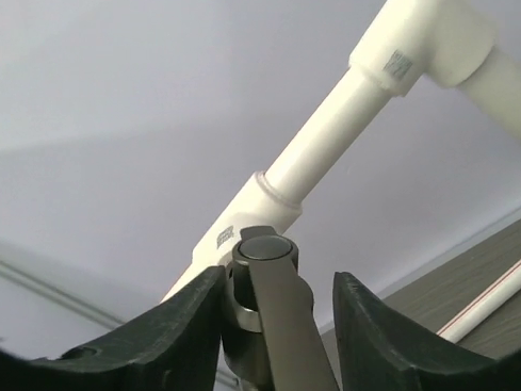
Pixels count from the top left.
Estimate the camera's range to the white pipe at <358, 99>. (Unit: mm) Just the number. 210
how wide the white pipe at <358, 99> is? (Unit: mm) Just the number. 25
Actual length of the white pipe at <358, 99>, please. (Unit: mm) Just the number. 74
